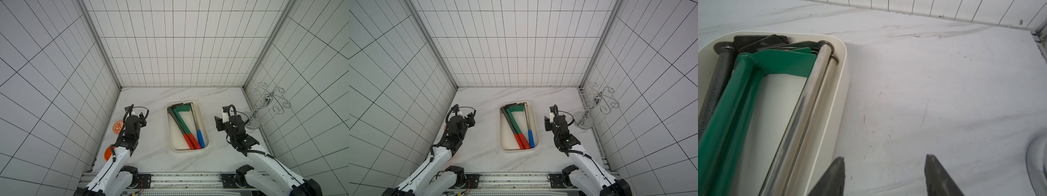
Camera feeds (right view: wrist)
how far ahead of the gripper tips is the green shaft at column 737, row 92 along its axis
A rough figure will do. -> Roughly 15 centimetres
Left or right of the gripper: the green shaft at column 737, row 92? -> Left
